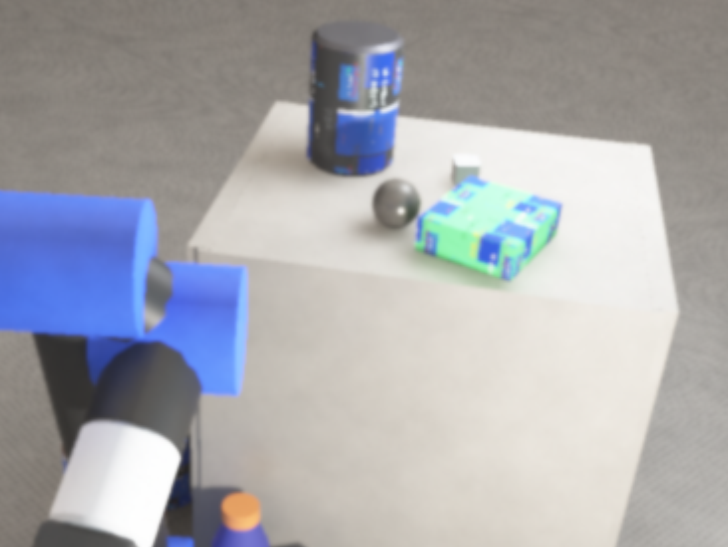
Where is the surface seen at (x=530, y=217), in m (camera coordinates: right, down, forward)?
(0.122, -0.040, 0.811)

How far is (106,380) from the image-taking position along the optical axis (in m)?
0.57

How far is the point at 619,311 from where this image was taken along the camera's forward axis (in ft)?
2.51

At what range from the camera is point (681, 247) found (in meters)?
1.62

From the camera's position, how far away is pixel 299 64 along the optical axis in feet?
7.20

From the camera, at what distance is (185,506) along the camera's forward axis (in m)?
1.06

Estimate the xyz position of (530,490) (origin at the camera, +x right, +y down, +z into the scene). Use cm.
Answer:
(13.0, 17.0, 85.1)

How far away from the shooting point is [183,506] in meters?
1.06

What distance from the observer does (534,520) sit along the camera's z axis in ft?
2.84

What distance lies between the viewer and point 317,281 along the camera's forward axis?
790 millimetres

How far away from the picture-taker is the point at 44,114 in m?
1.89
